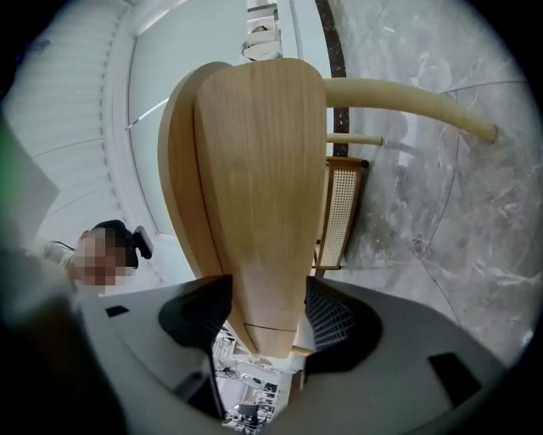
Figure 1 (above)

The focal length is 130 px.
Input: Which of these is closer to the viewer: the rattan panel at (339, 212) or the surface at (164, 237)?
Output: That's the rattan panel at (339, 212).
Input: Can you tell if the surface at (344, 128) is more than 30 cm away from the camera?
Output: Yes
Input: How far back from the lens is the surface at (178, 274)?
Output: It's 176.3 cm away.
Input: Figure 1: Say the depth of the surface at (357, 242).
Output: Around 57.4 cm.
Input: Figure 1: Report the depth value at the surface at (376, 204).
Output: 42.2 cm.
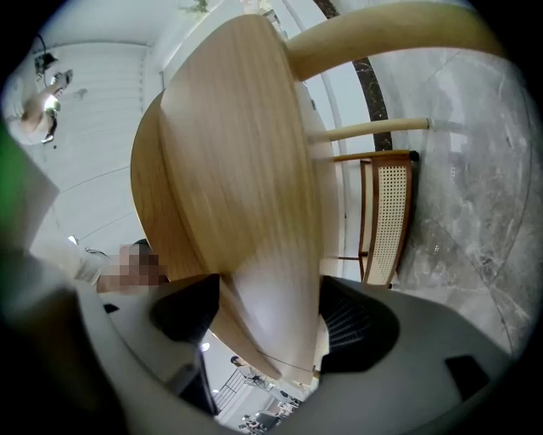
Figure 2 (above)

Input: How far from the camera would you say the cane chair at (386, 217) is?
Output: 37.6 cm.
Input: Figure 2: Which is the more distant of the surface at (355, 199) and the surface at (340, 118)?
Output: The surface at (355, 199) lies farther out.
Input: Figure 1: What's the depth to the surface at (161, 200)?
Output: That's 137.6 cm.
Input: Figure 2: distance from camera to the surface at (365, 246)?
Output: Approximately 71.0 cm.
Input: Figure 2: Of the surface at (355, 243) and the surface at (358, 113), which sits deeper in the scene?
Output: That would be the surface at (355, 243).
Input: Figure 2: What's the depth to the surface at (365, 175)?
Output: The depth is 56.3 cm.
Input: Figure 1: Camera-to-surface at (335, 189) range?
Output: 52.1 cm or so.
